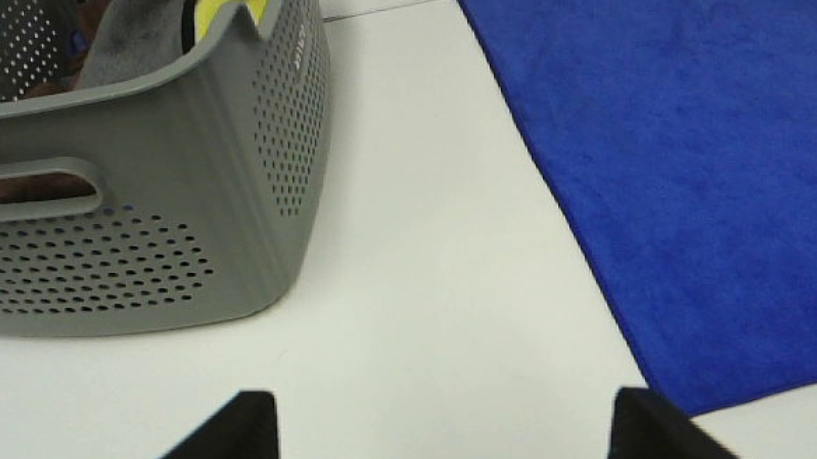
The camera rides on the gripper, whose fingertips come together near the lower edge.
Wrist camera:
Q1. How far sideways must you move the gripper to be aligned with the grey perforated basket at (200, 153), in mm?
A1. Left 117 mm

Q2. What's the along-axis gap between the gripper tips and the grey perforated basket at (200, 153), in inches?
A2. 9.5 in

